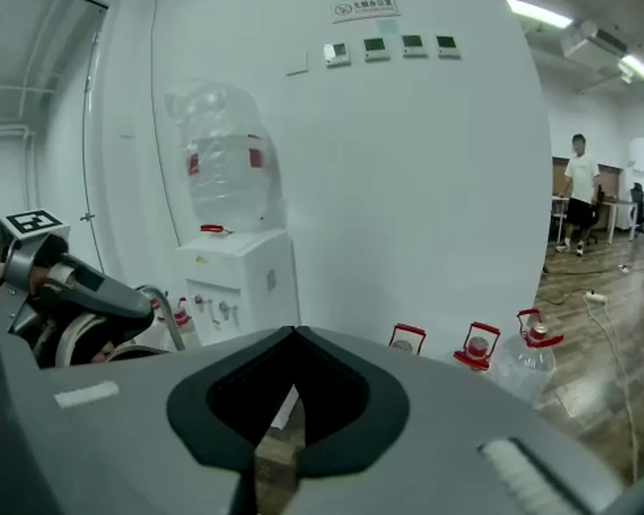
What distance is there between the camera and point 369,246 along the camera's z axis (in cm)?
66.2

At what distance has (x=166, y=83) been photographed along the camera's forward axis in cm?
55.4

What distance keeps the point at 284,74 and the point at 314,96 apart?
147 mm

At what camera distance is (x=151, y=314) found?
0.469 ft

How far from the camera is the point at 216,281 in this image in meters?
0.484

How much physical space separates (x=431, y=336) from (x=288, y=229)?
696 mm

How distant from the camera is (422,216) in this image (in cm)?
58.9

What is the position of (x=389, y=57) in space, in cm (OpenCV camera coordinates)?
(22.9, -60.7, 42.4)

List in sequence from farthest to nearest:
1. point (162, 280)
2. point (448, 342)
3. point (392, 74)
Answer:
point (162, 280)
point (448, 342)
point (392, 74)

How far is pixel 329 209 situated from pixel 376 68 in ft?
1.592

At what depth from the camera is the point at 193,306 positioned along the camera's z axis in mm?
554

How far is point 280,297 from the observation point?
645 mm

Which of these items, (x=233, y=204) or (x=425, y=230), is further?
(x=425, y=230)

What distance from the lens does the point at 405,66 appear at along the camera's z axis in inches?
16.84

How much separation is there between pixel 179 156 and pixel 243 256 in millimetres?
626

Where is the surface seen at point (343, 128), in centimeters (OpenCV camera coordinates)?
(7.5, -40.2, 54.4)

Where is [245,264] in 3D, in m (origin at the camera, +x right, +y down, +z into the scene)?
(-0.183, 0.020, 0.454)

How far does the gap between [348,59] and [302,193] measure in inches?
18.75

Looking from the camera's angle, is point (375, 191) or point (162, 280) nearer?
point (375, 191)

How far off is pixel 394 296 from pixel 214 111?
0.808 meters

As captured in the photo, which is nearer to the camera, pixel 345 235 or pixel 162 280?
pixel 345 235

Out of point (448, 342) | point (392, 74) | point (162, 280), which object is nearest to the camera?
point (392, 74)

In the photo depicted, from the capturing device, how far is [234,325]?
53.5cm
